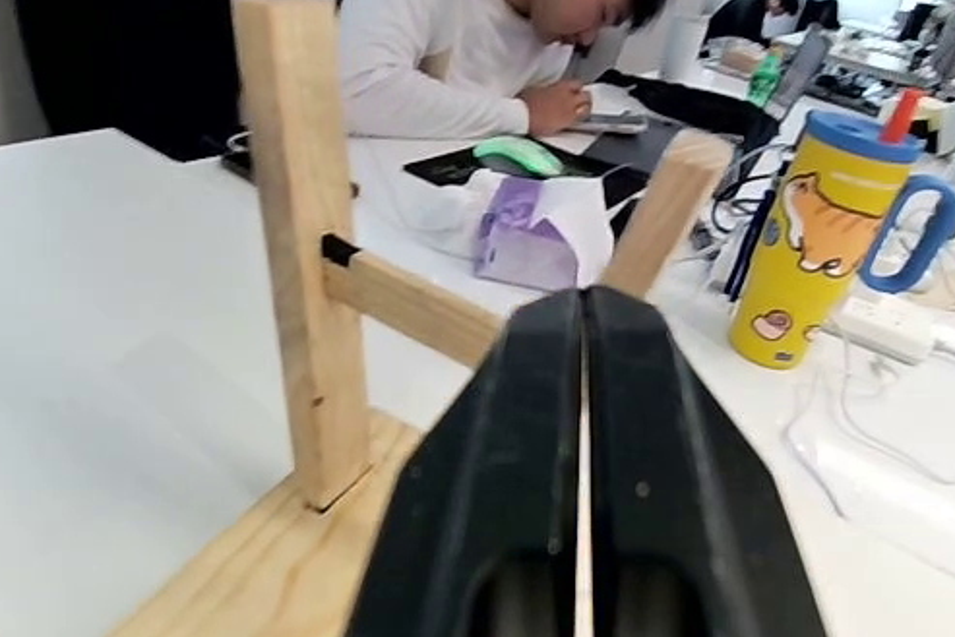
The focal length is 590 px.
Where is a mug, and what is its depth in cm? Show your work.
Position in the image: (849, 184)
Edges: (765, 221), (915, 283)
Apparent size = √((915 − 765)² + (283 − 221)²) = 162 px
True size ≈ 12.3 cm
Distance = focal length × true size ÷ apparent size = 590 × 12.3 ÷ 162 = 44.8 cm
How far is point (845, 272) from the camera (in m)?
0.443
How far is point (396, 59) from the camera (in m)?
0.791
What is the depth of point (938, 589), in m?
0.336
